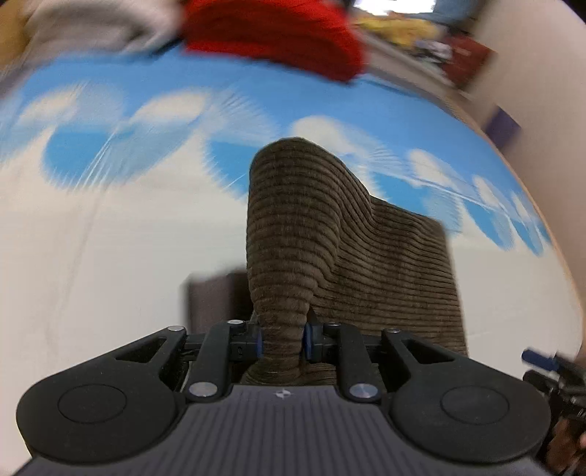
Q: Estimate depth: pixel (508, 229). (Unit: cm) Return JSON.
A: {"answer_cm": 53.0}
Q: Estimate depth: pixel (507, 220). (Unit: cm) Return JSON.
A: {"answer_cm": 55.2}
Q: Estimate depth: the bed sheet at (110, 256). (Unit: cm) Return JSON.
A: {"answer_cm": 25.3}
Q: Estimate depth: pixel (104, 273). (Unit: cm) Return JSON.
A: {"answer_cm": 24.2}
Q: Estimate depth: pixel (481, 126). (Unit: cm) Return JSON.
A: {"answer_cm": 111.6}
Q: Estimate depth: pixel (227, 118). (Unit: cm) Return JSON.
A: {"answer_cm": 43.0}
